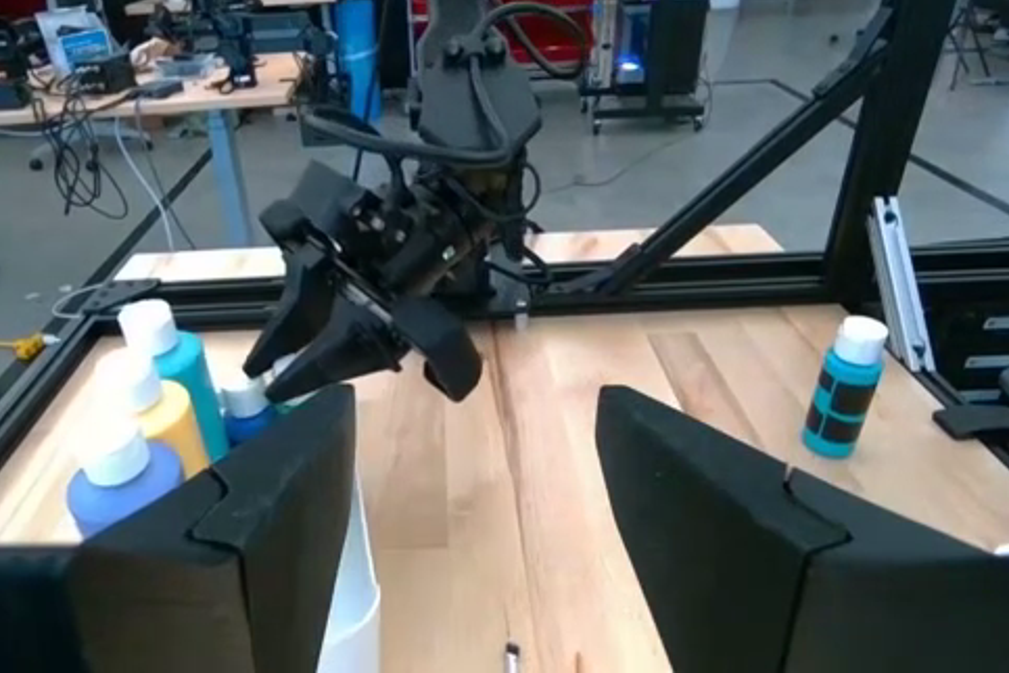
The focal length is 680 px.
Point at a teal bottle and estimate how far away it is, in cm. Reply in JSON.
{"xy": [842, 391], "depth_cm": 44.9}
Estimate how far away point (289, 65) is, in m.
2.021
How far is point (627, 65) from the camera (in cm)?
398.0
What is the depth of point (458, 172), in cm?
38.4
